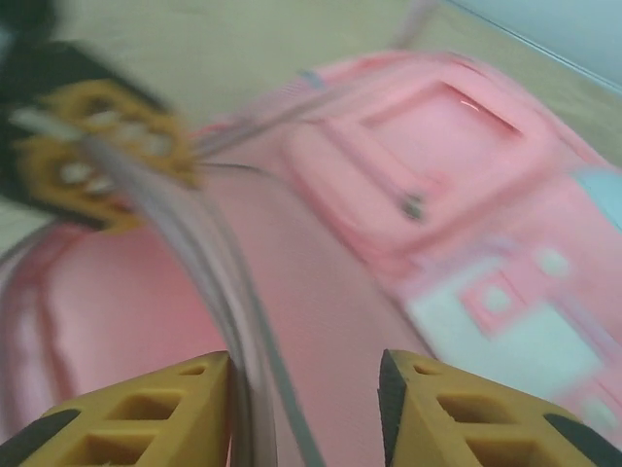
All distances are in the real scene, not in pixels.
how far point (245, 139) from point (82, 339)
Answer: ~0.146 m
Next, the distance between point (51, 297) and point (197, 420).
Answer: ~0.173 m
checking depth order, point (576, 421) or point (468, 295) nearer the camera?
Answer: point (576, 421)
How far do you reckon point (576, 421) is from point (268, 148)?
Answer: ~0.215 m
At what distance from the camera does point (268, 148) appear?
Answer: ~0.247 m
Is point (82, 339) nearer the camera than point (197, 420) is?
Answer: nope
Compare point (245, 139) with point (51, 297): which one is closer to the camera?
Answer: point (51, 297)
